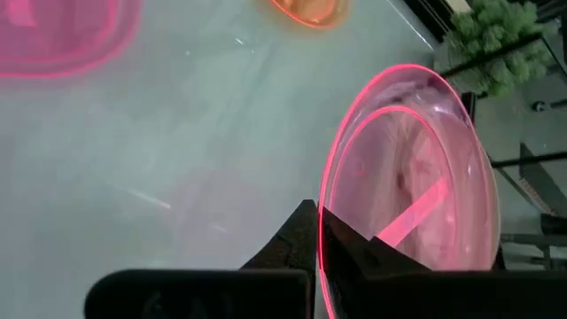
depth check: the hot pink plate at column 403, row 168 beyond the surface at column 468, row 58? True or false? False
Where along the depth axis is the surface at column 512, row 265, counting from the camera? About 2264 mm
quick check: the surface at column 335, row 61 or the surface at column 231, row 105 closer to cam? The surface at column 231, row 105
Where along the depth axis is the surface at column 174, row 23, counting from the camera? About 249 mm
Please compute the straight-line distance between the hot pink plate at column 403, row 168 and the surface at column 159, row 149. About 179 mm
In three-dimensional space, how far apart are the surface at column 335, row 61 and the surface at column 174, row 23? About 189 mm
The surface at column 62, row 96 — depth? About 197 mm
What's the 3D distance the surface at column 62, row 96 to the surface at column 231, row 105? About 126 mm
